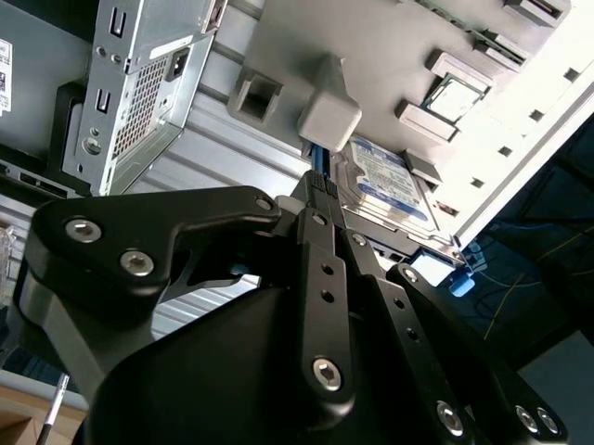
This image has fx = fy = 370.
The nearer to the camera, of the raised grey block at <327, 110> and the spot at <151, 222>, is the spot at <151, 222>.
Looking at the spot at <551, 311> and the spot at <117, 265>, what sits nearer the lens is the spot at <117, 265>.
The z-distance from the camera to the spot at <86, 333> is 0.066 metres.
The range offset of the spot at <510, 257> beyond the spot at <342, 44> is 1.071 metres.
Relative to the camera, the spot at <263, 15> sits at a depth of 0.301 metres.
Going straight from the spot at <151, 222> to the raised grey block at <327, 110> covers 0.141 metres.
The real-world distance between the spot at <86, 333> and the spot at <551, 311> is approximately 1.881 metres.
